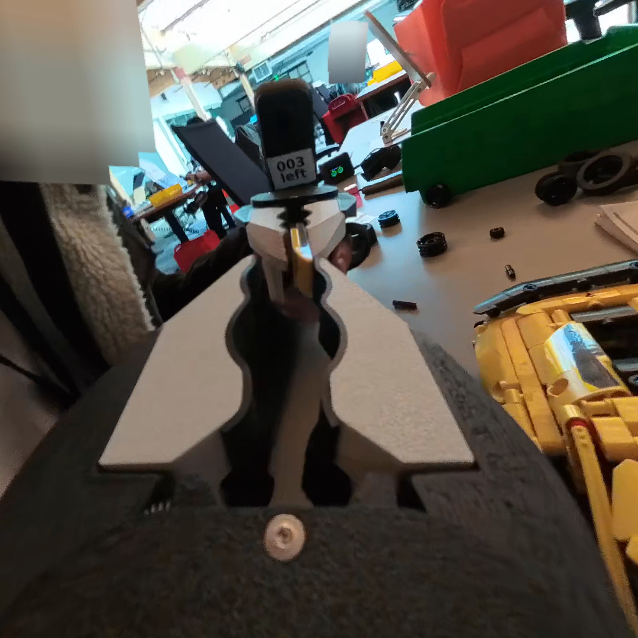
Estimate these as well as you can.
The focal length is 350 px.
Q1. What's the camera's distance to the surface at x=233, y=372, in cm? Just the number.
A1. 8.1

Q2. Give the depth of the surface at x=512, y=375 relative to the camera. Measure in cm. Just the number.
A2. 18.2

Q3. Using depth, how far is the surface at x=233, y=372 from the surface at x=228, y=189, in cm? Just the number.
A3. 109.6

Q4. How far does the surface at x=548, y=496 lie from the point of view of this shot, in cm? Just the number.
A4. 6.4

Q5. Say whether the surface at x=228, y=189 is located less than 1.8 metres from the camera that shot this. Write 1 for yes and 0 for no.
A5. 1

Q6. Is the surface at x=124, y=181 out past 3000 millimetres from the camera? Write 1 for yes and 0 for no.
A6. 1

